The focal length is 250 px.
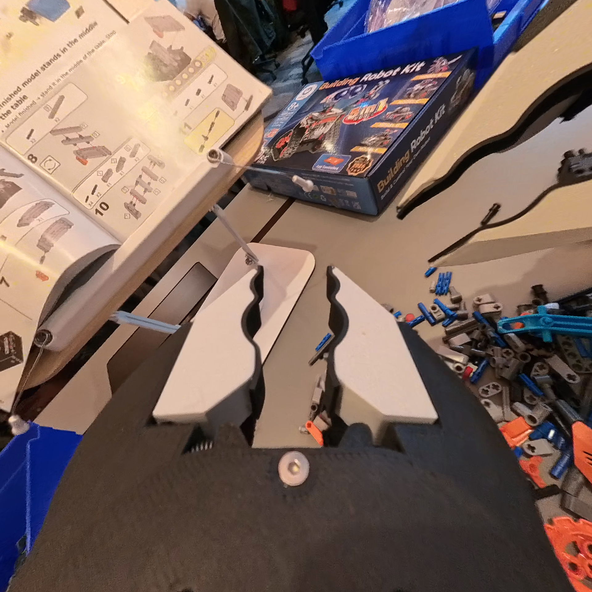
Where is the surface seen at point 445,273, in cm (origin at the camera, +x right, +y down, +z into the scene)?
(14.8, -2.2, 24.5)

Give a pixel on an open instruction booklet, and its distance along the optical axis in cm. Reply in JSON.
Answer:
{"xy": [96, 128], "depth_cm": 20.3}

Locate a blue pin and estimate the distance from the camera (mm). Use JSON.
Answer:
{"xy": [324, 340], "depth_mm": 271}

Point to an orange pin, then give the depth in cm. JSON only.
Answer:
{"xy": [311, 426], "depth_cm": 23.1}

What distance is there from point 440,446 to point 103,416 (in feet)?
0.267

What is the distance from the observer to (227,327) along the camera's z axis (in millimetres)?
90

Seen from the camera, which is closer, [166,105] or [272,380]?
[166,105]

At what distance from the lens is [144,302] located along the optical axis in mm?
507

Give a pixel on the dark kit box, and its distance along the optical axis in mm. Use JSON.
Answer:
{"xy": [368, 134], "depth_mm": 317}

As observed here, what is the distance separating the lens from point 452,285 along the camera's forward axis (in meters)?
0.239

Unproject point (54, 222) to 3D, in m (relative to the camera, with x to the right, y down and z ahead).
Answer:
(-0.172, -0.052, 0.176)

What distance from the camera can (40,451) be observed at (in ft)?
0.873

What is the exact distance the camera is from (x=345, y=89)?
410 millimetres

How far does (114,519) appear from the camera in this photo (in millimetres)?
43

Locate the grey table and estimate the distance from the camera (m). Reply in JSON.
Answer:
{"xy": [352, 243], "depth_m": 0.324}

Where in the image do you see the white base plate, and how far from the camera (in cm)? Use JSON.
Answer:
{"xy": [288, 265], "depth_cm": 35.6}

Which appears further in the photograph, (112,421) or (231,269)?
(231,269)

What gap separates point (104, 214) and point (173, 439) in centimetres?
21.3

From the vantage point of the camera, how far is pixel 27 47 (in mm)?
202

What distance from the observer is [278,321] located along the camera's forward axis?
1.035 feet

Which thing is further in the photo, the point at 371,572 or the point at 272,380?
the point at 272,380

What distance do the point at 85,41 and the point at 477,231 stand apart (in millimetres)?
328

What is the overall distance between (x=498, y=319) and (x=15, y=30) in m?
0.462
